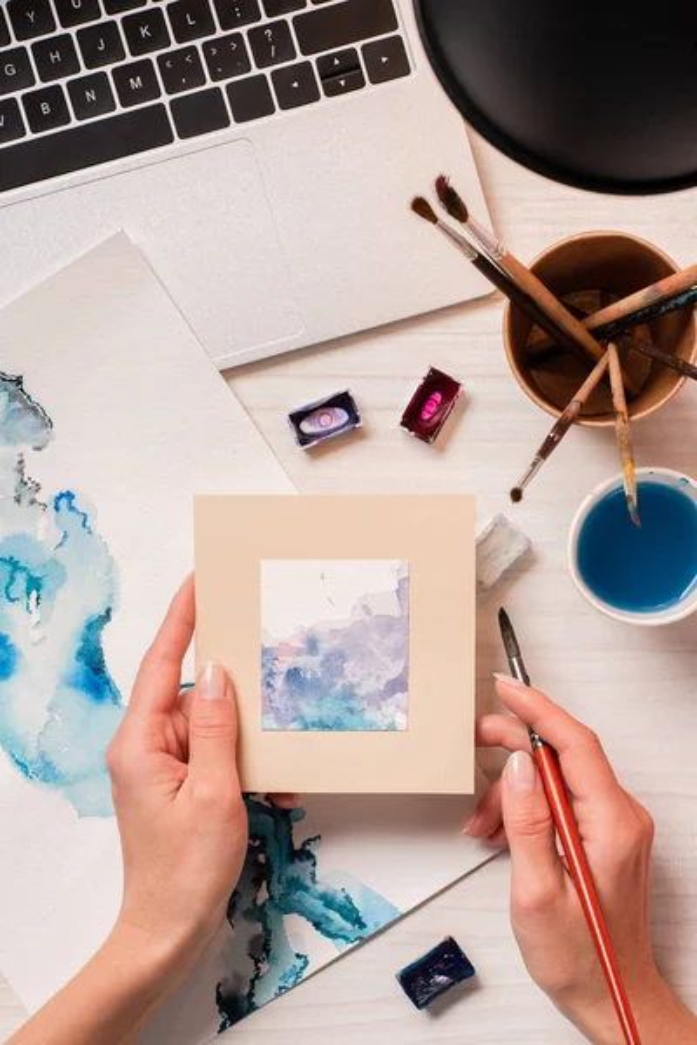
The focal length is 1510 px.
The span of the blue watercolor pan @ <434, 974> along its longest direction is 29 millimeters.
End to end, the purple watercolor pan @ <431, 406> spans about 28 millimeters.
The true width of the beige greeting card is 99 millimeters.
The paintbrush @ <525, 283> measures 7 millimeters across.
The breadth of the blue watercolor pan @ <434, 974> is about 17 millimeters.
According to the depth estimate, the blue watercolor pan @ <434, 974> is 616 millimeters from the camera.
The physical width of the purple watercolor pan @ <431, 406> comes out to 17 millimeters.
